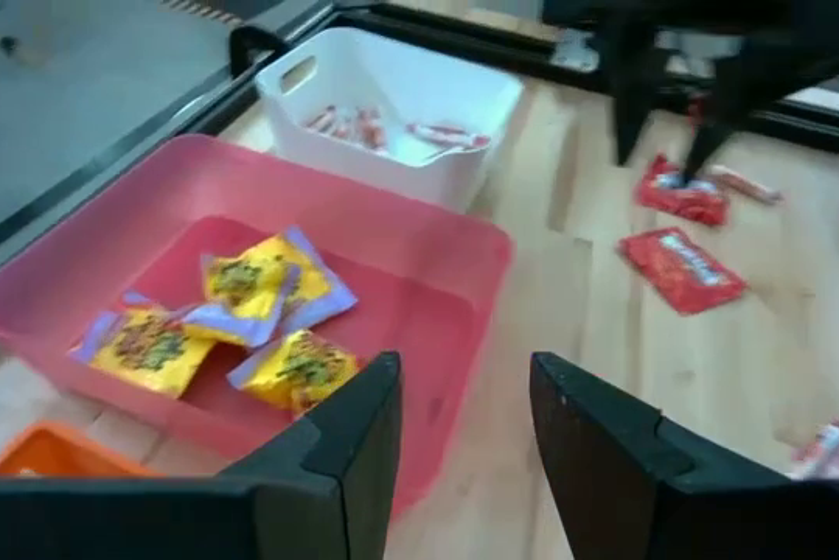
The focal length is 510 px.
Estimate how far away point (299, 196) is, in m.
0.36
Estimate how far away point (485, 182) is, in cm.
47.0
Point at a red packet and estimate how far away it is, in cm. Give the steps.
Location: (695, 282)
Edge pixels: (635, 235), (720, 303)
Size in the image = sqrt((720 - 635)^2 + (303 - 235)^2) = 109 px
Actual size ≈ 8.6 cm
Distance from the camera = focal length * actual size / size in the image = 510 * 8.6 / 109 = 40.2 cm
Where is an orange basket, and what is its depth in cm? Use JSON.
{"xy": [50, 451], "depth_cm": 22.6}
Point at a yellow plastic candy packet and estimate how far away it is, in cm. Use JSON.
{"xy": [135, 344], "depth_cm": 30.2}
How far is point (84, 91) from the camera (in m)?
2.05
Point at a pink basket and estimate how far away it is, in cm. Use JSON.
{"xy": [212, 195], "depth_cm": 39.0}
